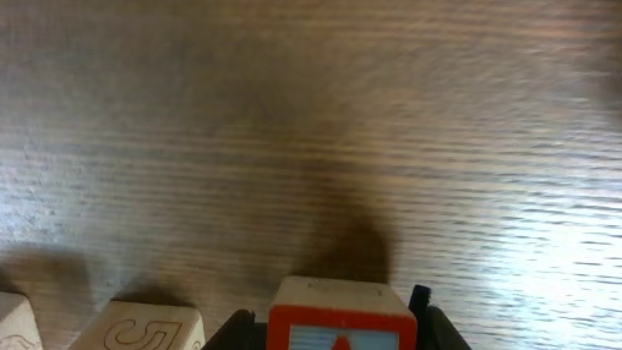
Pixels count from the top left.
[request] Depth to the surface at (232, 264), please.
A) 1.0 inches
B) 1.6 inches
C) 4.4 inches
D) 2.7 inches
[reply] C)
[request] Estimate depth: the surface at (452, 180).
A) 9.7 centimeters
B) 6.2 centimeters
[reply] A)
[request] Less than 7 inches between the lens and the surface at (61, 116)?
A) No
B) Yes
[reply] B)
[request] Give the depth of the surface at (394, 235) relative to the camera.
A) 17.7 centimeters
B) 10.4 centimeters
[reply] B)
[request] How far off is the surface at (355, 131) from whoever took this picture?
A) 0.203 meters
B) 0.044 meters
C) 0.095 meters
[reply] C)
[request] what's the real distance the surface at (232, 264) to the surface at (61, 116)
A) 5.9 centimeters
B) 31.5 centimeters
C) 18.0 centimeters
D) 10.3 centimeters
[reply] A)
